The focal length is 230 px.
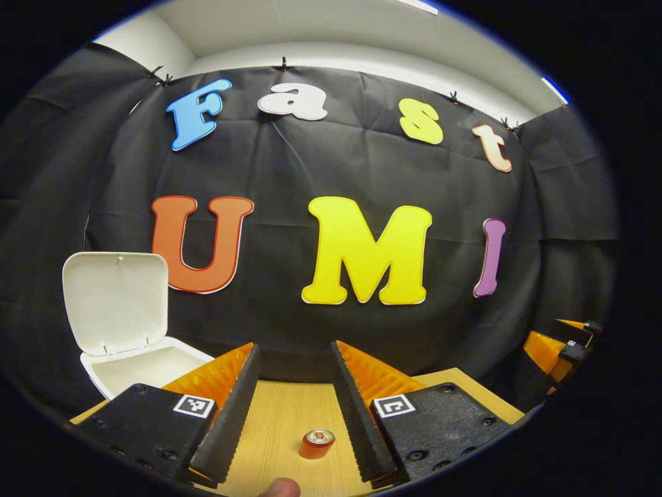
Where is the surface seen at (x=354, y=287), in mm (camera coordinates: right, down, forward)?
(60, 108, 533)

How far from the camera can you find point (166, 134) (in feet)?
1.58

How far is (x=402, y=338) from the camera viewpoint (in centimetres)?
55.3

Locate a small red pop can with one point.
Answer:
(317, 444)

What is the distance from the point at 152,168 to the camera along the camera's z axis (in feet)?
1.53

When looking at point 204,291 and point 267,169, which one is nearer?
point 204,291

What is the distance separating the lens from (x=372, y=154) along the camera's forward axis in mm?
586

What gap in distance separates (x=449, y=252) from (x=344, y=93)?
0.70 m

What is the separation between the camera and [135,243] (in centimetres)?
43.5

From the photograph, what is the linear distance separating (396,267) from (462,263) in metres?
0.24

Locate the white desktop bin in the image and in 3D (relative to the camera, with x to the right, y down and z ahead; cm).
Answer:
(150,367), at (-30.5, 23.9, 23.1)

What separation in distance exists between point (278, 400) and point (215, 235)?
549 mm

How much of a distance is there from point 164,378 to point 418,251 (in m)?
0.68

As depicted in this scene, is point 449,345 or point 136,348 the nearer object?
point 136,348

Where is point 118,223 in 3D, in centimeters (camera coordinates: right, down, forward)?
(-60.6, -9.2, 41.3)

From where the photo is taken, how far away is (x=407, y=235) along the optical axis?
1.844 feet

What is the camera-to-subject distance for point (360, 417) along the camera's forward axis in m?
0.06

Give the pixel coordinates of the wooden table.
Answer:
(274,428)

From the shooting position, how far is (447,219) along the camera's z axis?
596mm
